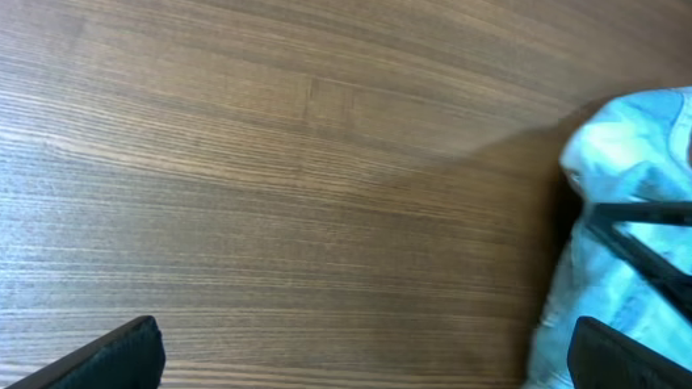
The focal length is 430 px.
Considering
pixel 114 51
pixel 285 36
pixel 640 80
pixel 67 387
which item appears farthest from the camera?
pixel 640 80

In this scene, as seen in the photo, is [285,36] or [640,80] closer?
[285,36]

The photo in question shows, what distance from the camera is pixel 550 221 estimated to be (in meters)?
0.403

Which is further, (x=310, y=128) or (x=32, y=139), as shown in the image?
(x=310, y=128)

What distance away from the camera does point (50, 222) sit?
0.876ft

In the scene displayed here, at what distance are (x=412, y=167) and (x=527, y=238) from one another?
131mm

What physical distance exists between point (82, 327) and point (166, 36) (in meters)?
0.204

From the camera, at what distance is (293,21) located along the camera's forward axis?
1.163ft

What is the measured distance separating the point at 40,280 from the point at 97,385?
22.8 cm

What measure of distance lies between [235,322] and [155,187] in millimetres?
105

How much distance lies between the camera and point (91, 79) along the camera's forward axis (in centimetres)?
29.2

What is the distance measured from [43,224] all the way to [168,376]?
0.119 metres

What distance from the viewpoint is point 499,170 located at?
395 mm

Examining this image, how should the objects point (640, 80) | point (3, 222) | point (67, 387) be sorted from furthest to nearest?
point (640, 80) → point (3, 222) → point (67, 387)

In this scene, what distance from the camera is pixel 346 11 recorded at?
375 millimetres

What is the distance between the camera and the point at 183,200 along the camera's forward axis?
11.63 inches

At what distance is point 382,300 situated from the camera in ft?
1.075

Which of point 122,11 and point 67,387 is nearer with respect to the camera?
point 67,387

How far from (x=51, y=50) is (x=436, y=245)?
0.310 meters

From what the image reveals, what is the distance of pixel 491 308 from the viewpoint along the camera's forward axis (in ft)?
1.177

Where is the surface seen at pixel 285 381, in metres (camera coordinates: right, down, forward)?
(-0.040, 0.126, 0.292)

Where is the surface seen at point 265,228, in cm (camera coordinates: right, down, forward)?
(-5.7, 2.4, 31.0)

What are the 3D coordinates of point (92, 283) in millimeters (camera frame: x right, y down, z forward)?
(-154, 54, 267)
